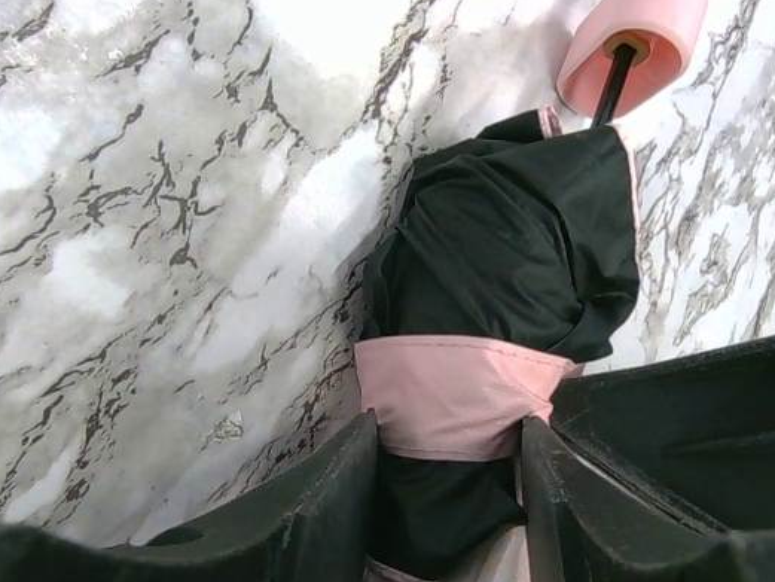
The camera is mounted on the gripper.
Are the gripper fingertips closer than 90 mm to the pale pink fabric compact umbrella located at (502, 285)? Yes.
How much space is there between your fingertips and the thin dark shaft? Approximately 133 mm.
